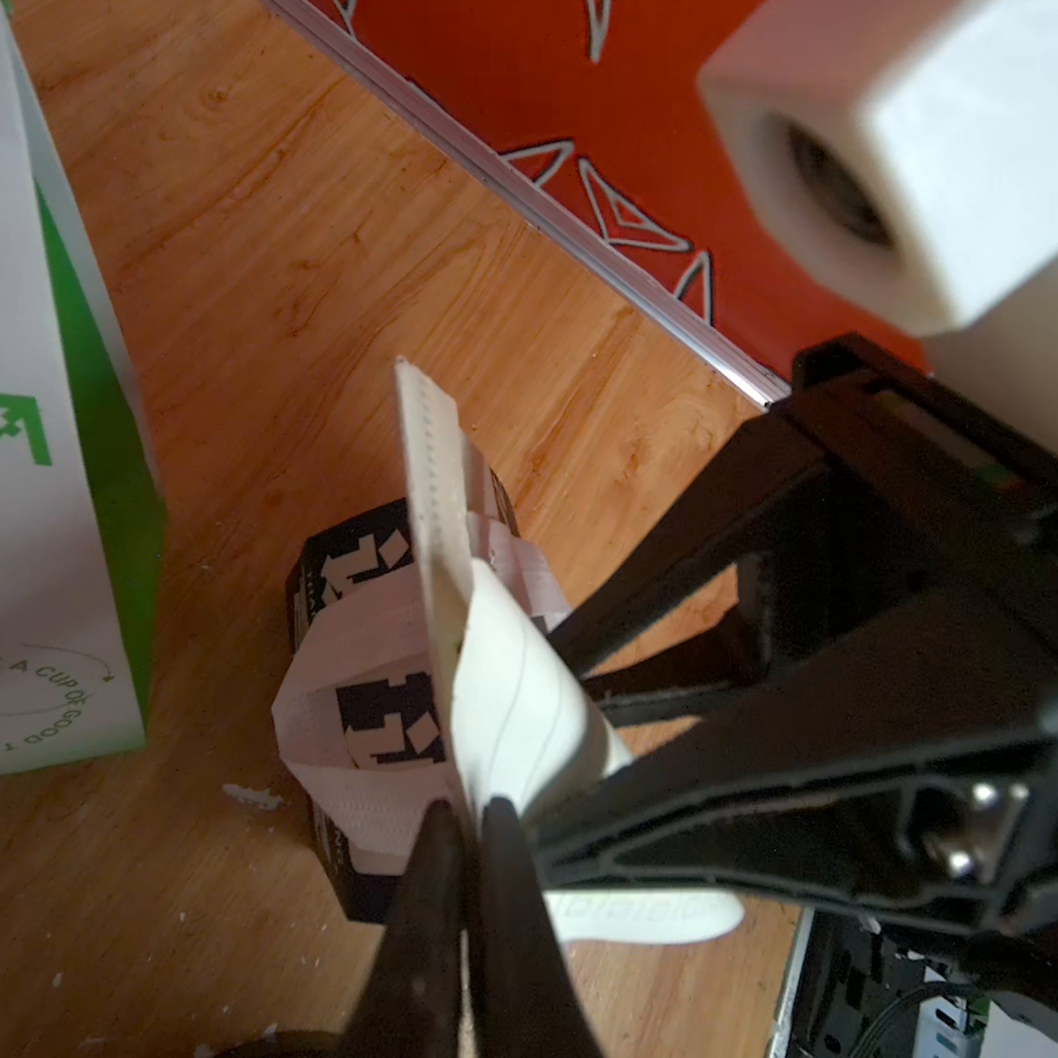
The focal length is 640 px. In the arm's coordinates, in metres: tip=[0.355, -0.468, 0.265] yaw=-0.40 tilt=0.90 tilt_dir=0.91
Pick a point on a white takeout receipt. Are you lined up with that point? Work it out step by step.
White takeout receipt: at (519, 698)
Where the gripper would land, going straight down: (314, 778)
Error right in the picture ≈ 0.008 m
Error up in the picture ≈ 0.017 m
Picture right, in the arm's axes = (cos(yaw), sin(yaw)) = (cos(-0.40), sin(-0.40)) = (0.921, -0.389)
Picture up, in the arm's axes = (-sin(yaw), cos(yaw)) = (0.389, 0.921)
Move = error right × picture right + error up × picture up = 0.008 × (0.921, -0.389) + 0.017 × (0.389, 0.921) = (0.014, 0.013) m
New position = tip + move = (0.355, -0.468) + (0.014, 0.013) = (0.369, -0.455) m
Distance to move = √(0.014² + 0.013²) = 0.019 m
Lined up (within 0.02 m)? 0.019 < 0.02, so yes
